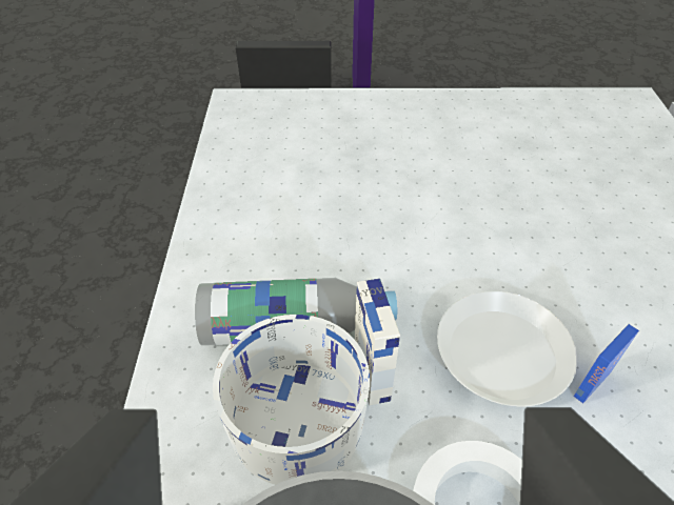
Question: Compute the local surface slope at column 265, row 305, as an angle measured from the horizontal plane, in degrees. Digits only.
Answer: 27

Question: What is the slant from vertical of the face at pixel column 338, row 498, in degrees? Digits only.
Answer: 0

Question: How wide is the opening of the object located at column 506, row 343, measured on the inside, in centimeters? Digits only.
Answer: 13

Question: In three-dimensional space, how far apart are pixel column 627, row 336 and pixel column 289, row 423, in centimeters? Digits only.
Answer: 31

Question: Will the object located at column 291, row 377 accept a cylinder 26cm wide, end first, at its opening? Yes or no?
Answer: No.

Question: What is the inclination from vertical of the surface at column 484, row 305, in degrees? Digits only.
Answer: 43

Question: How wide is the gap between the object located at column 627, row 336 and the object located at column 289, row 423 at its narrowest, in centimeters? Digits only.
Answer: 20

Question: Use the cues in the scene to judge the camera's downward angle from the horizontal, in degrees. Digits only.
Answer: 47

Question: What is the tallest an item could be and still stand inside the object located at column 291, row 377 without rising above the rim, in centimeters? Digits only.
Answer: 7

